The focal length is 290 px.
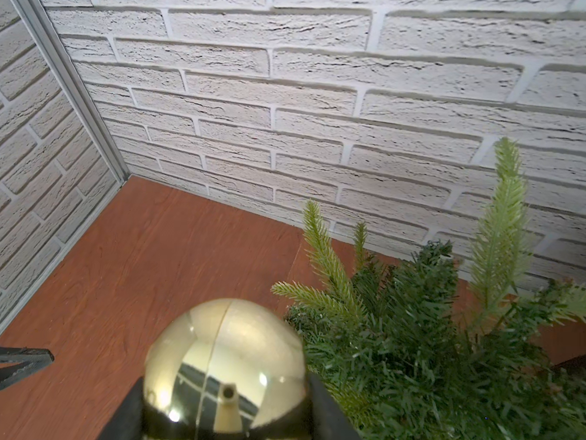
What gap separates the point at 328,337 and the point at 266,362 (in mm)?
125

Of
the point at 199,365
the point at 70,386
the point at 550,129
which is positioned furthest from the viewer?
the point at 70,386

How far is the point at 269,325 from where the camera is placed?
0.275 feet

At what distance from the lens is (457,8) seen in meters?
0.350

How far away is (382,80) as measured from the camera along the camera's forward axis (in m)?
0.428

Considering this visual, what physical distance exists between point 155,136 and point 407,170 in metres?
0.512

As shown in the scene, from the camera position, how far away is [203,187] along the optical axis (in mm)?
702

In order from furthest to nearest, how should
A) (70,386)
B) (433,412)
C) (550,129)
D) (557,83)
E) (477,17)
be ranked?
(70,386) → (550,129) → (557,83) → (477,17) → (433,412)

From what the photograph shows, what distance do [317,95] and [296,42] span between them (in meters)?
0.078

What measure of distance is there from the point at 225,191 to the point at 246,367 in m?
0.645

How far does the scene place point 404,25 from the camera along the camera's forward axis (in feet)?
1.230

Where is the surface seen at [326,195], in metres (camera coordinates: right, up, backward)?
(0.056, 0.045, -0.605)

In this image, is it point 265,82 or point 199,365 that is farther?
point 265,82

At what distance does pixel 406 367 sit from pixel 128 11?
56.9cm

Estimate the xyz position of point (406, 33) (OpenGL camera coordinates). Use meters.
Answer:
(0.124, 0.200, -0.380)

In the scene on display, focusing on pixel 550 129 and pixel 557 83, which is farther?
pixel 550 129

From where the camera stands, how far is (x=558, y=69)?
1.213 ft

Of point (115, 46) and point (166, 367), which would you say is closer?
point (166, 367)

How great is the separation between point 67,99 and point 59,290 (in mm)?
392

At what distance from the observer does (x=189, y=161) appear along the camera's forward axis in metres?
0.653

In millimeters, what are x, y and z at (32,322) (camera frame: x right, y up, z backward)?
(-544, -201, -508)

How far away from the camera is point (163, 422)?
0.212 feet

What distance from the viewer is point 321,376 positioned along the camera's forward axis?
18.7cm
